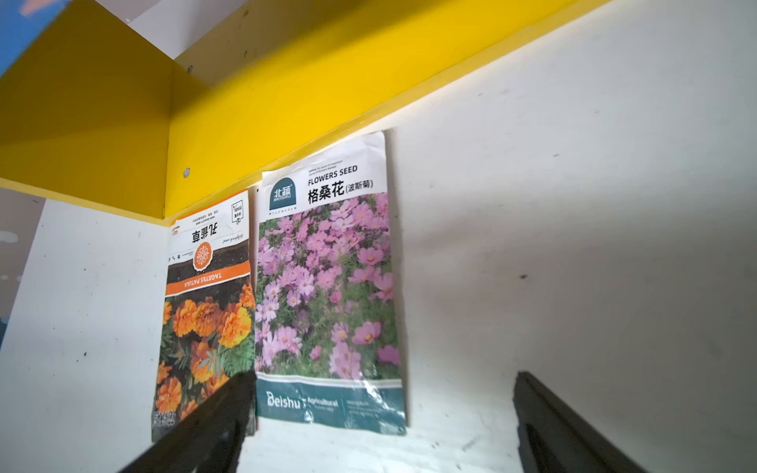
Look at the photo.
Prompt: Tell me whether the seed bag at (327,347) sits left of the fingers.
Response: Yes

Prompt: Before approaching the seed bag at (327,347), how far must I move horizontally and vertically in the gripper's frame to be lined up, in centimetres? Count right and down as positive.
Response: (-3.4, 4.5)

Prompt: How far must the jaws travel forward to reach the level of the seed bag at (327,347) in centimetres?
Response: 5.6

